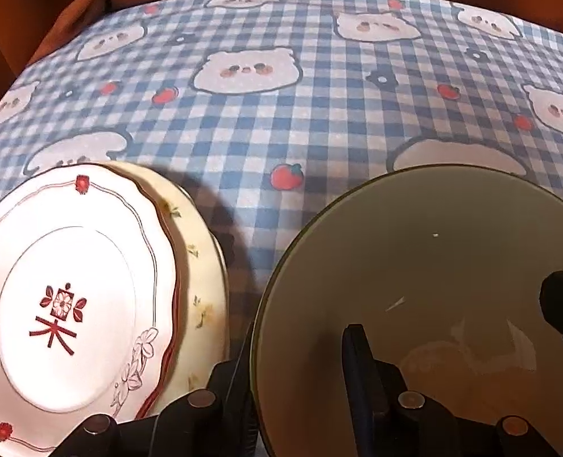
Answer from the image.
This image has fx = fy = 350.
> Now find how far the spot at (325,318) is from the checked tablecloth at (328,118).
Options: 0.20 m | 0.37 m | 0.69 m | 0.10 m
0.20 m
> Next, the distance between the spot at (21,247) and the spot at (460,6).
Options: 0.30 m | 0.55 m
0.55 m
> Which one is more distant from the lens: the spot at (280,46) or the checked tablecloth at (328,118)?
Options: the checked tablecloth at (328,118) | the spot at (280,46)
the spot at (280,46)
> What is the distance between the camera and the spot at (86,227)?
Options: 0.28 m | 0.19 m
0.19 m
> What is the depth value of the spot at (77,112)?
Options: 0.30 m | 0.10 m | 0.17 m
0.30 m
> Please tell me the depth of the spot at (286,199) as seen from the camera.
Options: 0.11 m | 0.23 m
0.23 m
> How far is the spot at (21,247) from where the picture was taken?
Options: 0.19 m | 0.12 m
0.19 m
